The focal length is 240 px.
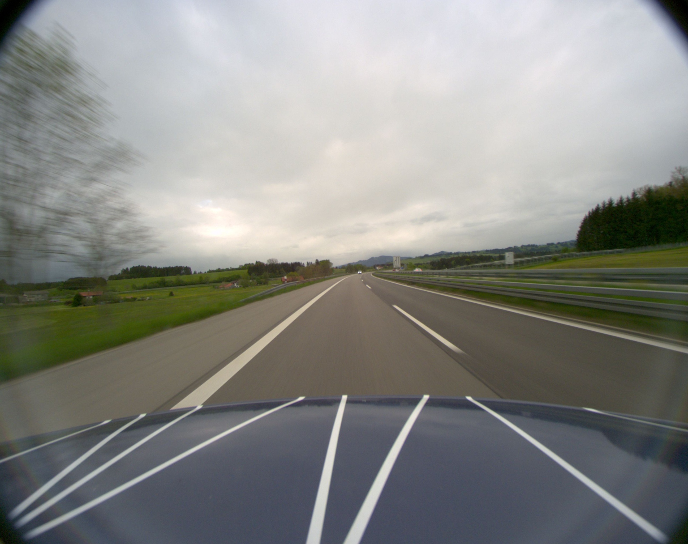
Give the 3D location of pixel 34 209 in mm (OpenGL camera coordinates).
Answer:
(-11339, 2387, -8823)

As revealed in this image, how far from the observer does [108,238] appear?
1099 centimetres

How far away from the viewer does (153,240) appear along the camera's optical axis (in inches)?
492

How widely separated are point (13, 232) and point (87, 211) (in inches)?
102

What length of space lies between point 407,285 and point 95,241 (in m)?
22.9

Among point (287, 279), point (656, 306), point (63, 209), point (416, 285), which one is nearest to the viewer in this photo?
point (656, 306)

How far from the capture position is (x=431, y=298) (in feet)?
44.9

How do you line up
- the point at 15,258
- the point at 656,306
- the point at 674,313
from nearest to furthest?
1. the point at 674,313
2. the point at 656,306
3. the point at 15,258

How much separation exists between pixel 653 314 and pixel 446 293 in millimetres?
10094

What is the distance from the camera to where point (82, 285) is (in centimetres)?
991

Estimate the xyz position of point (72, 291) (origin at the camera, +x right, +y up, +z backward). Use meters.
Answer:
(-10.34, -0.65, -9.13)

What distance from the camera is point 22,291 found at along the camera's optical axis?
24.9 ft

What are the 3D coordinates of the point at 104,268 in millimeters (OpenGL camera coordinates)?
(-10918, 288, -10940)

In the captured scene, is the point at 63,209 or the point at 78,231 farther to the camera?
the point at 78,231

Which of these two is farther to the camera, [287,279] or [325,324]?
[287,279]

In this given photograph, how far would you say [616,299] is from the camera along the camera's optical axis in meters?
6.12

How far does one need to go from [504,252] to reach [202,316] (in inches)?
1831

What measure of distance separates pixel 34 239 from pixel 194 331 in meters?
5.54

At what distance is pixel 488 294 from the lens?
11.6 metres

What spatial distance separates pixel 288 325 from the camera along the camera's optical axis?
771cm

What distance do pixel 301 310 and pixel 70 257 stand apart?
10.2m

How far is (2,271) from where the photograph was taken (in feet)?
21.4
